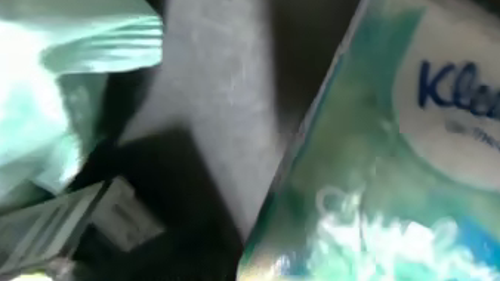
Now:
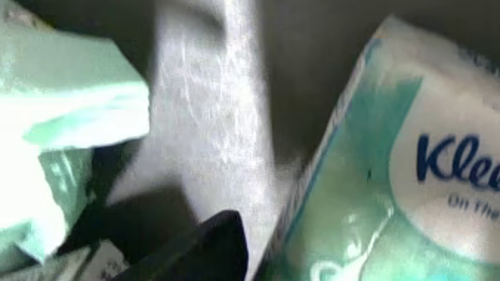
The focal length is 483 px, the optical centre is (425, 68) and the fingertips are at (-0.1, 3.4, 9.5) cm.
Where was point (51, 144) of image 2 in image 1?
[67, 69]
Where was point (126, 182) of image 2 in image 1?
[137, 124]
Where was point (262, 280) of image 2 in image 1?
[270, 210]
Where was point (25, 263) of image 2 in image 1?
[41, 198]
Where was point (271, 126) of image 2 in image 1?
[277, 68]
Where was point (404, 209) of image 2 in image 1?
[406, 135]
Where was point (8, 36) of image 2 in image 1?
out of view
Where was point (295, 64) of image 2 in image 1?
[301, 7]
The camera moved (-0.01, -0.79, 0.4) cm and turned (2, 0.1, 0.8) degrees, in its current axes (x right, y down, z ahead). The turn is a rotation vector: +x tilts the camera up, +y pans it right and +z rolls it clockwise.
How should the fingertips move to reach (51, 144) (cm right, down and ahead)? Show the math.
Match in image 1: (67, 69)
Lens distortion: small
Corrected for the turn = (67, 69) rotated by (-2, -0.1, -0.8) degrees = (66, 91)
Parallax in y = 91 − 144 = -53 px
Pixels from centre = 91 − 68 = 23 px
Depth = (focal length × move down − pixels from centre × move ahead) ÷ parallax = (483 × (-0.79) − 23 × 0.4) ÷ (-53) = (-381.57 − 9.2) ÷ (-53) = -390.77 ÷ (-53) = 7.4 cm
Right of the camera = (x − centre x) × depth ÷ focal length = (51 − 425) × 7.4 ÷ 483 = -5.7 cm
Down from the camera = (y − centre y) × depth ÷ focal length = (144 − 68) × 7.4 ÷ 483 = 1.2 cm
From the fingertips = (right, down, depth) − fingertips = (-5.7, 1.2, 7.4) − (-0.1, 3.4, 9.5) = (-5.6, -2.2, -2.1) cm
Between the fingers? no
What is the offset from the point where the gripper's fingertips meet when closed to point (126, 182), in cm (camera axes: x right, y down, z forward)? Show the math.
Match in image 1: (137, 124)
Lens distortion: small
Corrected for the turn = (137, 124) rotated by (-2, -0.1, -0.8) degrees = (135, 145)
Parallax in y = 145 − 182 = -37 px
Pixels from centre = 145 − 68 = 77 px
Depth = (focal length × move down − pixels from centre × move ahead) ÷ parallax = (483 × (-0.79) − 77 × 0.4) ÷ (-37) = (-381.57 − 30.8) ÷ (-37) = -412.37 ÷ (-37) = 11.1 cm
Right of the camera = (x − centre x) × depth ÷ focal length = (126 − 425) × 11.1 ÷ 483 = -6.9 cm
Down from the camera = (y − centre y) × depth ÷ focal length = (182 − 68) × 11.1 ÷ 483 = 2.6 cm
From the fingertips = (right, down, depth) − fingertips = (-6.9, 2.6, 11.1) − (-0.1, 3.4, 9.5) = (-6.8, -0.8, 1.6) cm
Between the fingers? no
